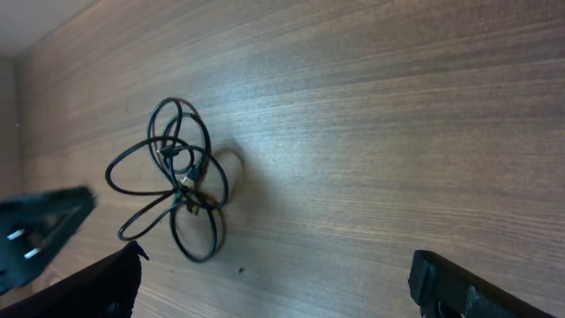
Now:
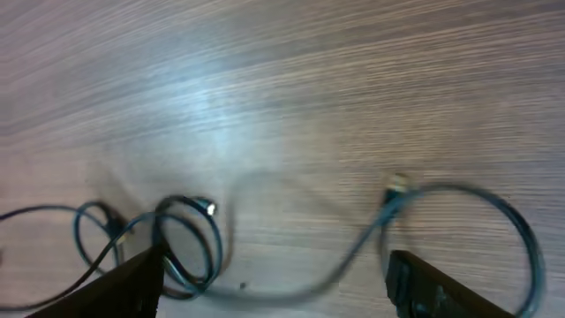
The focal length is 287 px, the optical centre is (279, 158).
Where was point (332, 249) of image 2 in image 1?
[307, 247]
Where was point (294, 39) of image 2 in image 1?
[287, 80]
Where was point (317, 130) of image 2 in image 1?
[300, 150]
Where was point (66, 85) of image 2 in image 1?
[133, 104]
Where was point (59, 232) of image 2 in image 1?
[118, 215]
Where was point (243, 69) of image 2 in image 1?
[251, 100]
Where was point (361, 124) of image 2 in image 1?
[332, 147]
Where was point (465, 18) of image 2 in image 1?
[409, 71]
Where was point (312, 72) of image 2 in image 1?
[298, 106]
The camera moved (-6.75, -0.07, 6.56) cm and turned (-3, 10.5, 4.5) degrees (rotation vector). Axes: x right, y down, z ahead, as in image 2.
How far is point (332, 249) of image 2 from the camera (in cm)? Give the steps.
Match in image 1: (307, 247)
Lens distortion: small
Without the rotation = (307, 247) rotated by (3, -10.5, -4.5) degrees = (260, 230)
Parallax in x = 260 − 332 = -72 px
Pixels from centre = 260 − 279 = -19 px
Depth = (focal length × move right − pixels from centre × move ahead) ÷ parallax = (287 × (-6.75) − (-19) × 6.56) ÷ (-72) = (-1937.25 − (-124.64)) ÷ (-72) = -1812.61 ÷ (-72) = 25.2 cm
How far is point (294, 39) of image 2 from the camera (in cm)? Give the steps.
Match in image 1: (287, 80)
Lens distortion: small
Without the rotation = (287, 80) rotated by (3, -10.5, -4.5) degrees = (227, 64)
Parallax in x = 227 − 294 = -67 px
Pixels from centre = 227 − 279 = -52 px
Depth = (focal length × move right − pixels from centre × move ahead) ÷ parallax = (287 × (-6.75) − (-52) × 6.56) ÷ (-67) = (-1937.25 − (-341.12)) ÷ (-67) = -1596.13 ÷ (-67) = 23.8 cm
